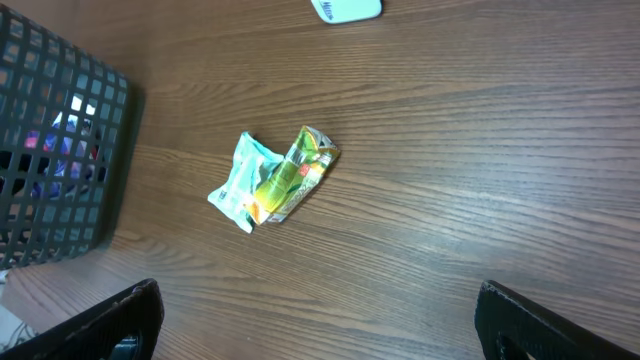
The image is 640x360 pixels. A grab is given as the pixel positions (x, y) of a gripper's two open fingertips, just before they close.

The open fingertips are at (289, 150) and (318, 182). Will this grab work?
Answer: Yes

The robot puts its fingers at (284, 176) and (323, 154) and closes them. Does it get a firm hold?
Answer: No

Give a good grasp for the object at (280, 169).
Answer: [[267, 168], [302, 215]]

